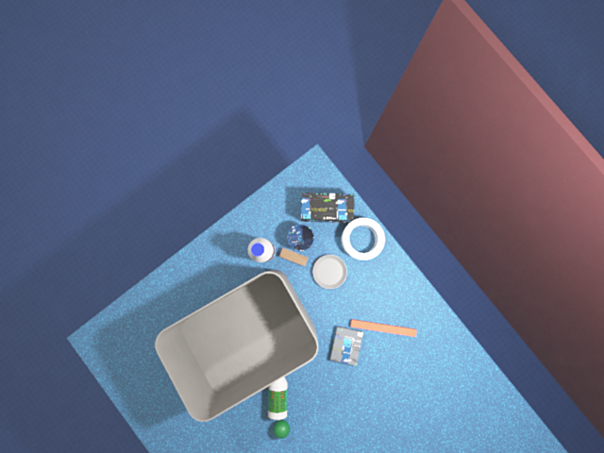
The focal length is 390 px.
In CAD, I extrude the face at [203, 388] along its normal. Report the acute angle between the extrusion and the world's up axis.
90 deg
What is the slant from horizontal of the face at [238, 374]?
0 deg
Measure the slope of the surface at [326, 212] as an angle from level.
0 deg
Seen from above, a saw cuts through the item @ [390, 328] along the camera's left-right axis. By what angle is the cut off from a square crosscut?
80 deg
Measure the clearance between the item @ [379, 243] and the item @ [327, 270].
1 inch
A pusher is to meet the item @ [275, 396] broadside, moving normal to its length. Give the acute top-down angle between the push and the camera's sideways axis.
2 deg
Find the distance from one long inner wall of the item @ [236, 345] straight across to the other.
8 inches
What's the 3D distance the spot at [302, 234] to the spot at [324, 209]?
4 inches
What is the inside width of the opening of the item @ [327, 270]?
3 inches
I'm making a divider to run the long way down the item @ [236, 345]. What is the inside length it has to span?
12 inches
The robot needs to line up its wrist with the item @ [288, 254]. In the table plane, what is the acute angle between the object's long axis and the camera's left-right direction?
21 deg
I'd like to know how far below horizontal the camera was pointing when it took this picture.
85 deg
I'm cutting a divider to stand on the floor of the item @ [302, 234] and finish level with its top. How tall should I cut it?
2 inches
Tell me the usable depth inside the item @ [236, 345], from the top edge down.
7 inches
